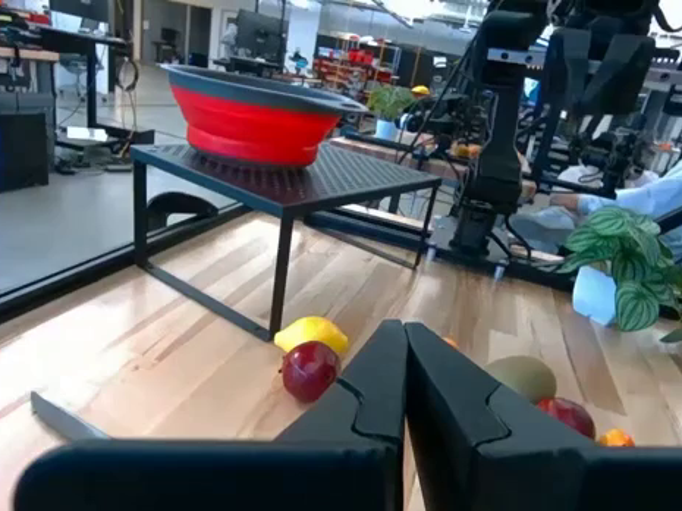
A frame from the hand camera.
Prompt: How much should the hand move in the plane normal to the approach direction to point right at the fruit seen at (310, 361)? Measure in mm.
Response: left 48 mm and down 142 mm

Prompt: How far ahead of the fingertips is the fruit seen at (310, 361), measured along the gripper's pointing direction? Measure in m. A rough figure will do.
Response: 0.23 m

